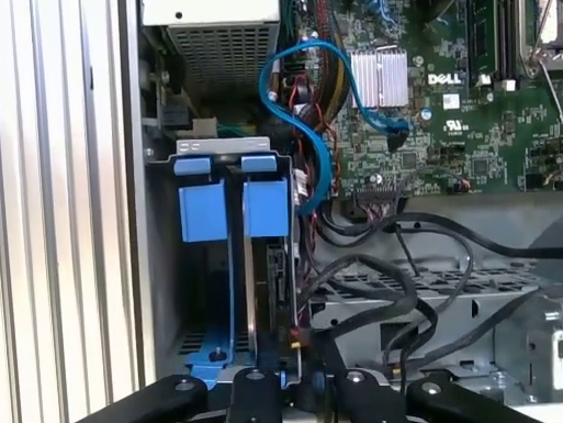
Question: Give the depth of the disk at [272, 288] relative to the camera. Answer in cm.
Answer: Around 21.2 centimetres

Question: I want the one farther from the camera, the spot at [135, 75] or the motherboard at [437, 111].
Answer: The motherboard at [437, 111]

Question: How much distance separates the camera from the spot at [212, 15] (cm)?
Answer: Around 19.4 centimetres

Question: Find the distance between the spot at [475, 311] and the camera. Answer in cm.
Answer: Around 27.6 centimetres

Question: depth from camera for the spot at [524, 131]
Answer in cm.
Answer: Around 36.2 centimetres

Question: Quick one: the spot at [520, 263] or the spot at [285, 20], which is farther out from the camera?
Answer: The spot at [520, 263]

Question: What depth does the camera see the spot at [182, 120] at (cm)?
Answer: Around 21.9 centimetres

